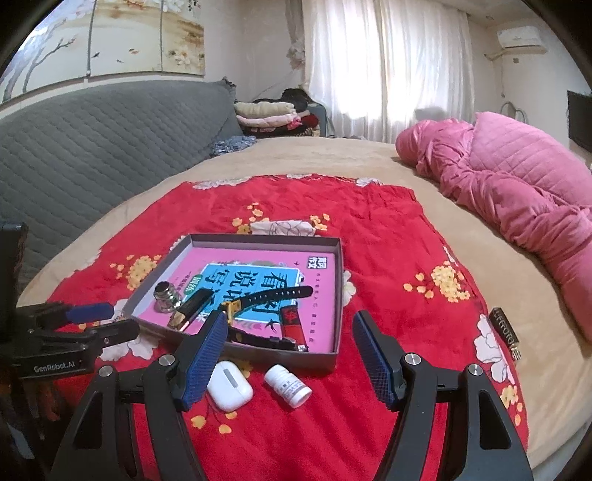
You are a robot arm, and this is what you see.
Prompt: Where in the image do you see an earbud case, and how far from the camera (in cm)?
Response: (229,385), 21 cm

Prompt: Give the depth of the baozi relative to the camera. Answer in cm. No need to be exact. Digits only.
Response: not in the image

